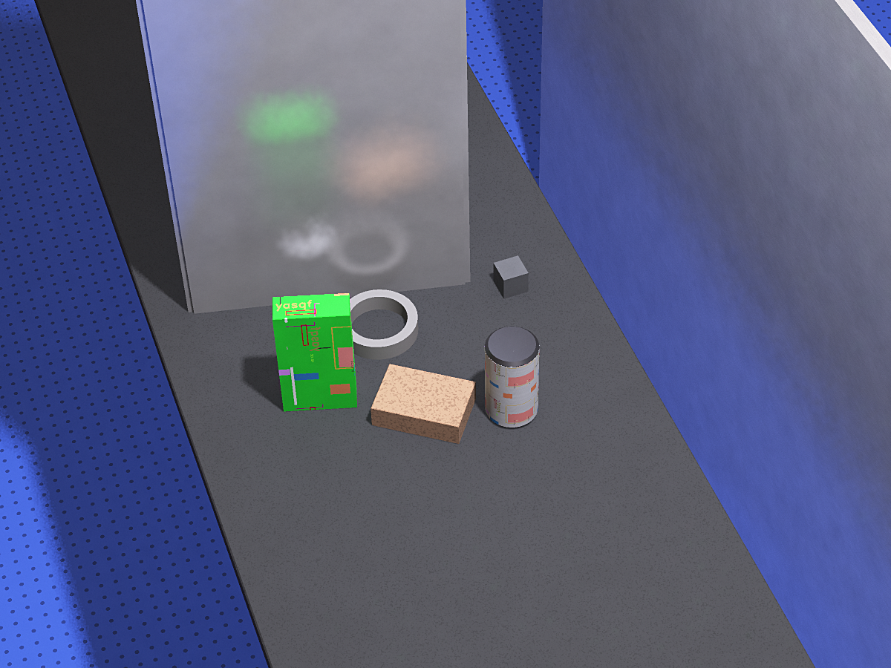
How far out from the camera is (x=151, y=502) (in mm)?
3369

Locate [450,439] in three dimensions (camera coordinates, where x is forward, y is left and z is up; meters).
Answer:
(2.432, -0.006, -0.129)

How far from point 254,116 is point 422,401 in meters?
0.405

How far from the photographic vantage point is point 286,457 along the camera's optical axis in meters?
2.426

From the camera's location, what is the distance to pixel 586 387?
2.493 metres

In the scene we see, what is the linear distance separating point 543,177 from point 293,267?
1277mm

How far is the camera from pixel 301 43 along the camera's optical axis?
7.517ft

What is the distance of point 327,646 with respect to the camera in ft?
7.340

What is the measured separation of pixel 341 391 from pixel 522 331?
242 millimetres

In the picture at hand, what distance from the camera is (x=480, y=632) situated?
2.247 meters

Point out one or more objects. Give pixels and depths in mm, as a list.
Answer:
- box (423,404): 2436 mm

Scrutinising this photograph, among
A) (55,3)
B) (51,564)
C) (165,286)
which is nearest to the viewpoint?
(165,286)

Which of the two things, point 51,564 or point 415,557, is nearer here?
point 415,557

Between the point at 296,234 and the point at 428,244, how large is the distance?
173 millimetres

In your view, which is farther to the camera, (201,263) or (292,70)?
(201,263)

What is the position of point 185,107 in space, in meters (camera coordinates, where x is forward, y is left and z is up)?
(2.339, 0.308, 0.268)

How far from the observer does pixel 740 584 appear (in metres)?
2.284

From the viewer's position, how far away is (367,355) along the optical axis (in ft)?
8.298
